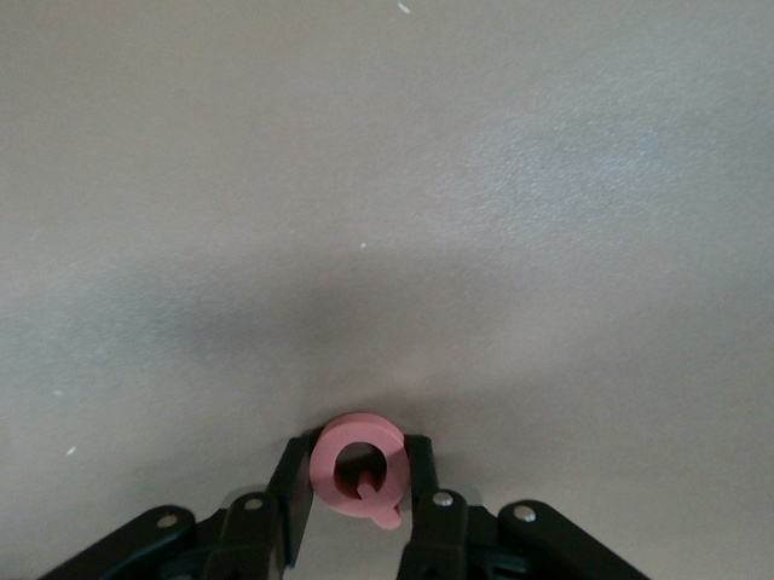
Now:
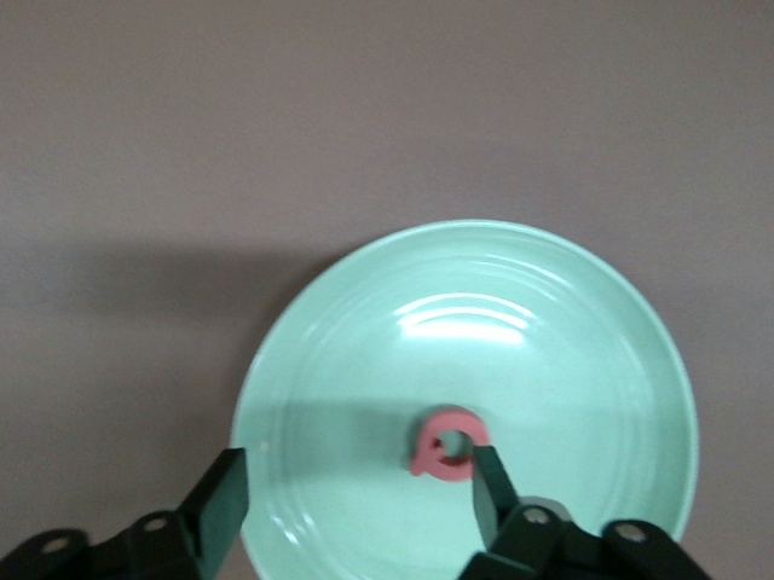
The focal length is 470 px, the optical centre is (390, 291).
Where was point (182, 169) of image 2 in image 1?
out of view
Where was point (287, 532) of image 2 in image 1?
out of view
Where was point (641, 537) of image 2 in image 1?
on the gripper
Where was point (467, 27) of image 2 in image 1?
out of view
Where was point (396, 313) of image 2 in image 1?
out of view
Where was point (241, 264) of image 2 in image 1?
out of view
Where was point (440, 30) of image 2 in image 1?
out of view
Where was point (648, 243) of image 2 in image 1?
out of view
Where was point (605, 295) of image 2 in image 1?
out of view
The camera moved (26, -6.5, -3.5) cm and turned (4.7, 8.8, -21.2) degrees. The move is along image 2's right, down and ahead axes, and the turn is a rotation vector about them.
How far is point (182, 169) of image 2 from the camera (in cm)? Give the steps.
Same point in image 1: out of view, so can't triangulate
Estimated depth ≈ 20.3 cm
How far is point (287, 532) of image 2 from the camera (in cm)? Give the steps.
Same point in image 1: out of view, so can't triangulate
Estimated depth ≈ 19.6 cm
